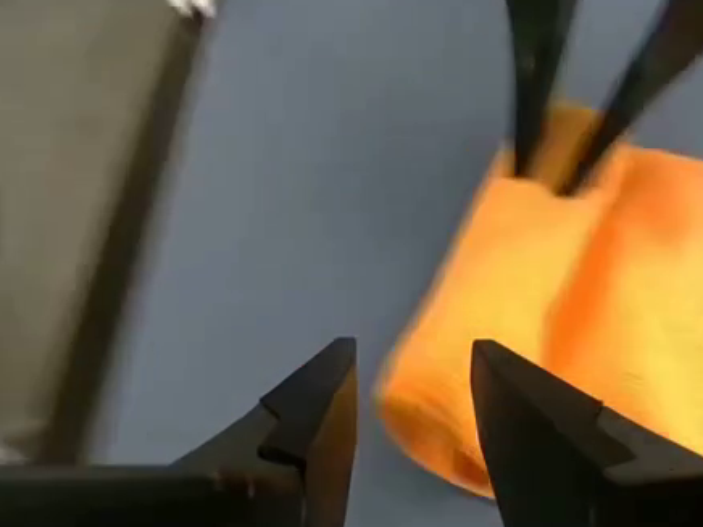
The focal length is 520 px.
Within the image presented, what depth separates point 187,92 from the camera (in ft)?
0.922

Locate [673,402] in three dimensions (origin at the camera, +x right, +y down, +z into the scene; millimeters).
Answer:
(113, 49, 179)

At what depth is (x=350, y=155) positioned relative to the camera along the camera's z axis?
258mm

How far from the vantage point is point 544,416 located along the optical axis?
70 millimetres

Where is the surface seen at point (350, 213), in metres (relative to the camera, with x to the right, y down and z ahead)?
(0.000, -0.022, 0.234)

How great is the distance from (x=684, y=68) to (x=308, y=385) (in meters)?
0.158

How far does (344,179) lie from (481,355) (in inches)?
6.43

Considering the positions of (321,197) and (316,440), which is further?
(321,197)

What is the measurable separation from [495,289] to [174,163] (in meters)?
0.160

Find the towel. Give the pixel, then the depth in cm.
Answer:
(682,321), 19.7 cm

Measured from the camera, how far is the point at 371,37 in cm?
31.7

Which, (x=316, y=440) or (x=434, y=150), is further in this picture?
(x=434, y=150)

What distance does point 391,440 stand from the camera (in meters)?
0.176

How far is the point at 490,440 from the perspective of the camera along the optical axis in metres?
0.091

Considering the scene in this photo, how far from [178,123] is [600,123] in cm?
19.5

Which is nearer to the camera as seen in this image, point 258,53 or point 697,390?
point 697,390

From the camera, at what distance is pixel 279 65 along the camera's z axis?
0.981ft

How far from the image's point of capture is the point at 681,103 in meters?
0.276
